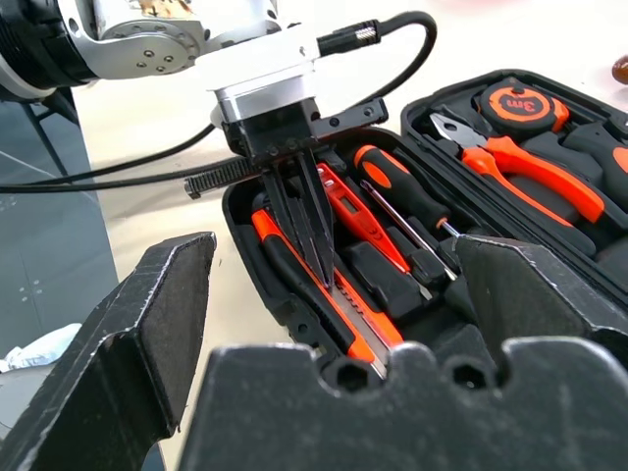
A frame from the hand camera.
Query: Estimate depth: the spot at pixel (400,329). Reply in plain English.
Result: As far as I can tell, the spot at pixel (400,329) is 0.212 meters from the camera.
Query: Estimate the distance between the camera and the spot at pixel (549,224). Reply in plain English.
Result: The camera is separated from the spot at pixel (549,224) by 0.228 meters.
Query: Need to know the nearer one: the spot at pixel (149,32) or the spot at pixel (538,313). Reply in plain English.
Result: Between the spot at pixel (149,32) and the spot at pixel (538,313), the one more in the foreground is the spot at pixel (538,313).
Query: Does the spot at pixel (165,262) lie beyond 0.1 meters of the camera? (yes/no)
Result: no
